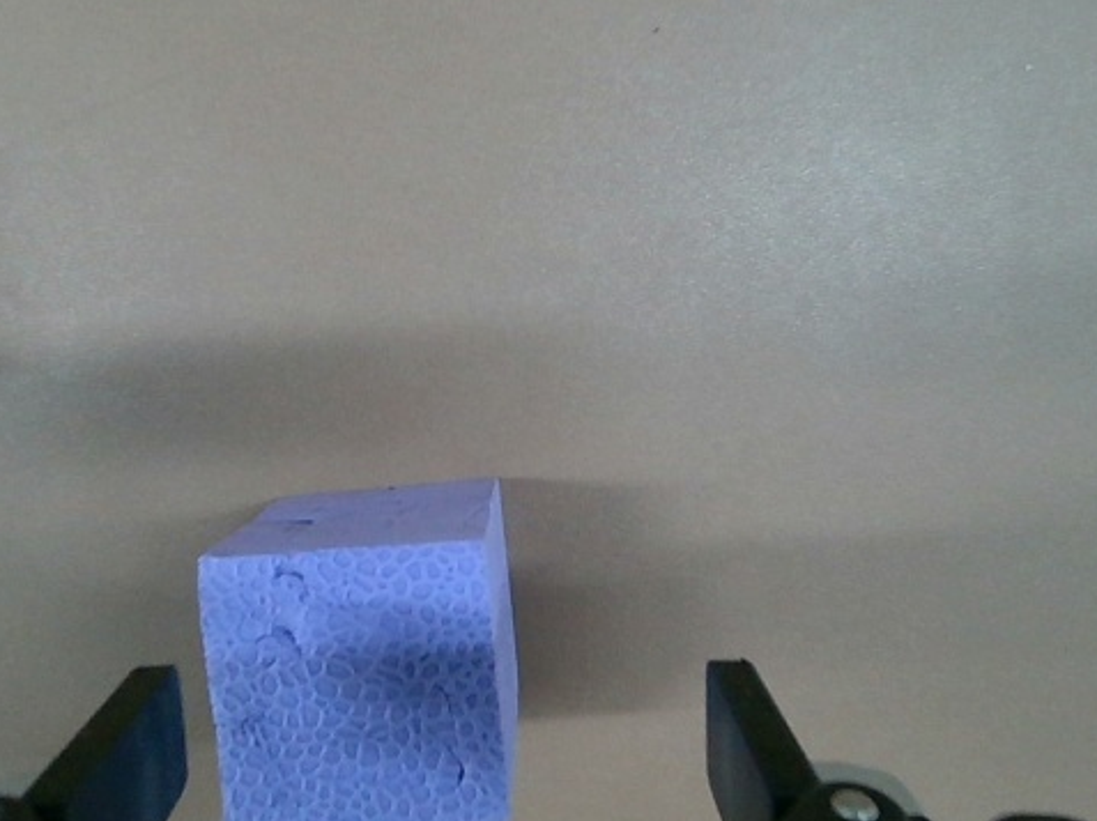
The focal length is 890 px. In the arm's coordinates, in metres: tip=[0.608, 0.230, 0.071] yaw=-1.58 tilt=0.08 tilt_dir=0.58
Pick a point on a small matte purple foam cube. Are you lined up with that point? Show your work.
Small matte purple foam cube: pixel (355, 610)
Going straight down, the gripper lands at: (454, 646)
Gap right in the image ≈ -0.020 m
Gap up in the image ≈ 0.008 m
Image right, in the arm's axes = (cos(yaw), sin(yaw)) = (cos(-1.58), sin(-1.58)) = (-0.009, -1.000)
Image up, in the arm's axes = (-sin(yaw), cos(yaw)) = (1.000, -0.009)
Move = gap right * image right + gap up * image up = -0.020 * (-0.009, -1.000) + 0.008 * (1.000, -0.009) = (0.008, 0.020) m
New position = tip + move = (0.608, 0.230) + (0.008, 0.020) = (0.616, 0.250) m
Distance to move = sqrt(0.008^2 + 0.020^2) = 0.022 m
Lined up (within 0.02 m)? 0.022 >= 0.02, so no
